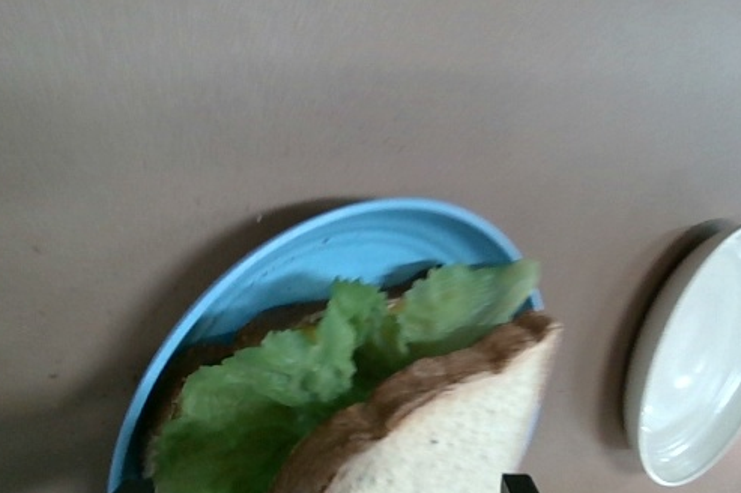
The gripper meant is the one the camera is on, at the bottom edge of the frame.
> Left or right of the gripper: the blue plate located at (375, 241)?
right
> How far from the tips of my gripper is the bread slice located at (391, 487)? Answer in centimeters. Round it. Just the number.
2
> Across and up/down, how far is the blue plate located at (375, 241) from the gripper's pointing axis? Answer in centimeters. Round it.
right: 1 / up: 7
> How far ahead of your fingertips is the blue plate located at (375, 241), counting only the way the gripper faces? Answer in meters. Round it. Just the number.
0.07
